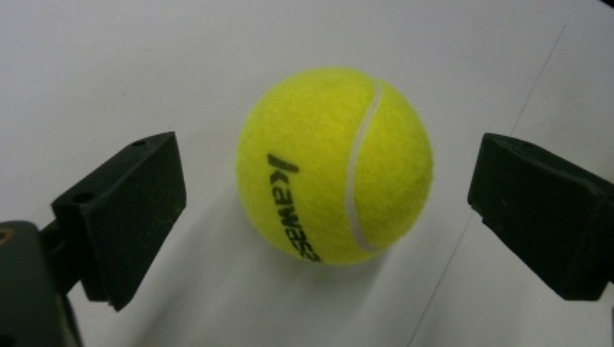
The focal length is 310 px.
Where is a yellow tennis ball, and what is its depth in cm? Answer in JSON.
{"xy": [335, 158], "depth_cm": 8.0}
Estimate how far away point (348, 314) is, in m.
0.122
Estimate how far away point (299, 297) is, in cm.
12.1
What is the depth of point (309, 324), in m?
0.118
